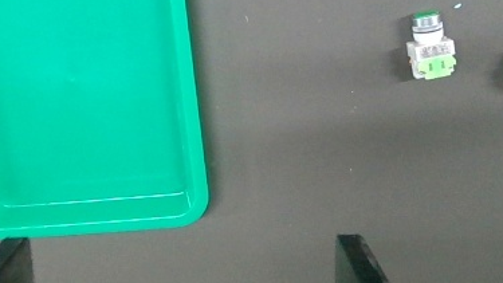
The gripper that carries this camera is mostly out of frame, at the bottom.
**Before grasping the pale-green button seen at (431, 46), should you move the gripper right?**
yep

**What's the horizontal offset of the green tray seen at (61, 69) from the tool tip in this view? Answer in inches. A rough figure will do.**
6 in to the left

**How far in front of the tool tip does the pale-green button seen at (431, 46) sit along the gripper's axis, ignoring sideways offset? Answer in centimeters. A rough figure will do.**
34 cm

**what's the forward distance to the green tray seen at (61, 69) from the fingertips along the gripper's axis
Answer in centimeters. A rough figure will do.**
38 cm

